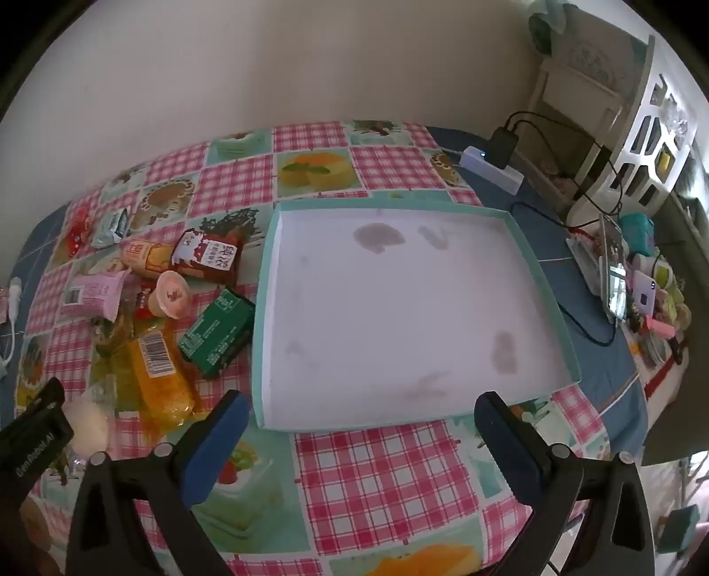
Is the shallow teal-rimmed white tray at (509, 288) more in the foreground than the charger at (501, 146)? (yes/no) Yes.
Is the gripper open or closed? It is open.
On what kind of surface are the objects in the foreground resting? They are resting on a table covered with a patterned cloth featuring pink-and-white checks and food images.
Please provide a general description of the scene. A shallow white tray with a teal rim lies empty, apart from some stains, in the middle of a covered table. Several packaged items in assorted colours are gathered to its left, while electrical cables and various small belongings are visible to its right. Two dark gripper fingers extend into view from the bottom of the image.
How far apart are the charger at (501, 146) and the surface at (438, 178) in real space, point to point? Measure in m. 0.129 m.
